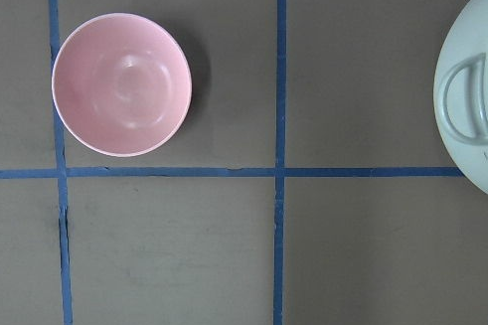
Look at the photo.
> I'm curious how wide the pink bowl at (x=121, y=78) is. Measure in cm. Number only.
13.4
